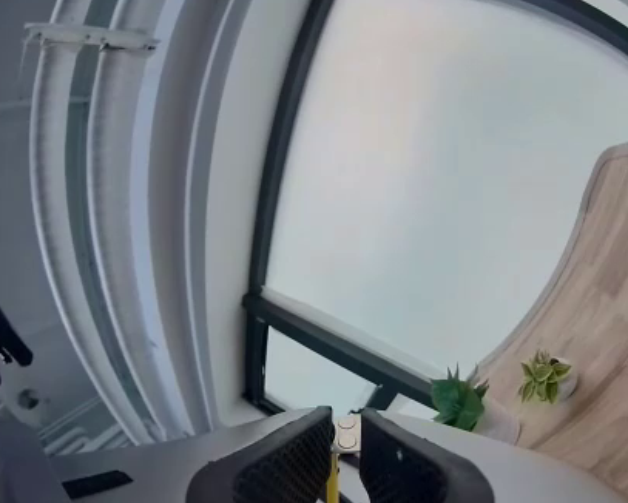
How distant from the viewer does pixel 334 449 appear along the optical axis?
0.278ft

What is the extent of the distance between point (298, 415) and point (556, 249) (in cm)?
100.1

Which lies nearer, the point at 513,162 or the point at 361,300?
the point at 513,162

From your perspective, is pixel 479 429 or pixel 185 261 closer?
pixel 479 429

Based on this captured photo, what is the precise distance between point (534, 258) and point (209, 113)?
4.130 ft

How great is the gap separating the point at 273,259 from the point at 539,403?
1157 mm

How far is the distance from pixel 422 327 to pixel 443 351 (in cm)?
15.3

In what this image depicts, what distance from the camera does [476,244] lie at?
0.737m

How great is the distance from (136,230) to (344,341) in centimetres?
102.5

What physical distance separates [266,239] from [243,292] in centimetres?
31.7

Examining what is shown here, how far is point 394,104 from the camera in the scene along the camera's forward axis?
0.784 m

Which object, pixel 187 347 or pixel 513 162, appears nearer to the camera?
pixel 513 162

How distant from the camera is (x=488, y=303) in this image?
2.430 ft

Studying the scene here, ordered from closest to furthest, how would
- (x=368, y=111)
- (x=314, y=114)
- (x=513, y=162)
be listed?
(x=513, y=162) < (x=368, y=111) < (x=314, y=114)

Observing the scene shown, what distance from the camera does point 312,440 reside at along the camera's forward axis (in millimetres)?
78

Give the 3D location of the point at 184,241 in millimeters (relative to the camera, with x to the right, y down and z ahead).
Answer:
(-574, -59, 1002)

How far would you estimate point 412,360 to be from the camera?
0.940 metres

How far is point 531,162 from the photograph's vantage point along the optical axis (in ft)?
1.928

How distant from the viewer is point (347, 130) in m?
0.891

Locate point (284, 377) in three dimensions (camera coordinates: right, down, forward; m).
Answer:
(-0.207, 0.798, 1.360)

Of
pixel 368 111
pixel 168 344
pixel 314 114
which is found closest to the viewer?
pixel 368 111

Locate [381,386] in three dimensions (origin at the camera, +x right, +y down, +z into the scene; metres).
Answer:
(0.311, 0.629, 0.939)

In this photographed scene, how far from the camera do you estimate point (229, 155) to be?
0.850 metres
